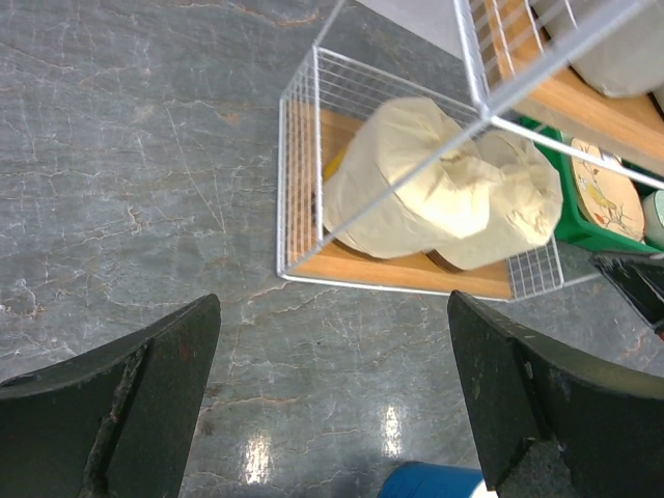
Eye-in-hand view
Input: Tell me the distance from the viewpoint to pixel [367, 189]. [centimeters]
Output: 32.6 cm
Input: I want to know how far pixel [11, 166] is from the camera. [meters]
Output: 0.291 m
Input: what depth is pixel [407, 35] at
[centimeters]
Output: 58.8 cm
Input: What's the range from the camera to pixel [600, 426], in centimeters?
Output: 5.4 cm
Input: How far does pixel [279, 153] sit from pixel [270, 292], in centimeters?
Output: 14.4 cm
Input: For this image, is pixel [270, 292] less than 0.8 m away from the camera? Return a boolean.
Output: true
